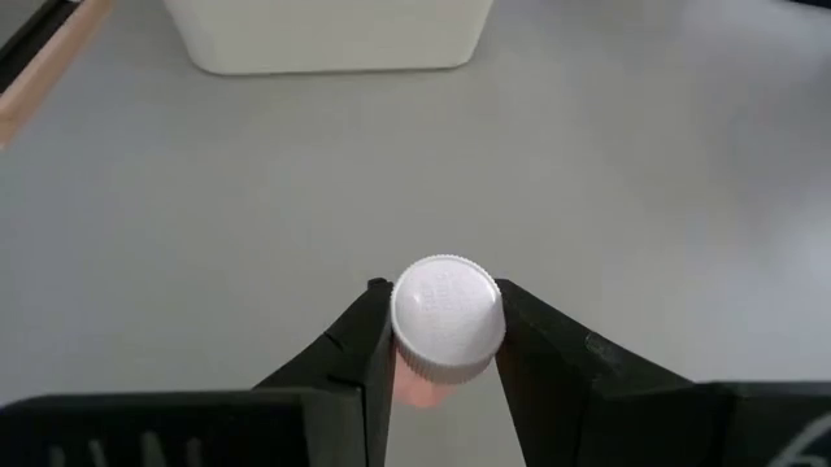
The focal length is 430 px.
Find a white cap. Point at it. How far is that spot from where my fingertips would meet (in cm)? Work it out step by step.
Where the fingertips would meet: at (453, 302), depth ≈ 10.9 cm
White cap: at (447, 318), depth ≈ 9.1 cm
Forward = object depth - fingertip depth = 9.1 - 10.9 = -1.8 cm
Right of the fingertips ≈ -0.3 cm
Down from the fingertips ≈ 0.1 cm
Total distance = √(forward² + right² + down²) = √((-1.8)² + (-0.3)² + 0.1²) = 1.8 cm
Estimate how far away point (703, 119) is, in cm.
26.7
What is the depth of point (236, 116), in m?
0.23
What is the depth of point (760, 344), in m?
0.19
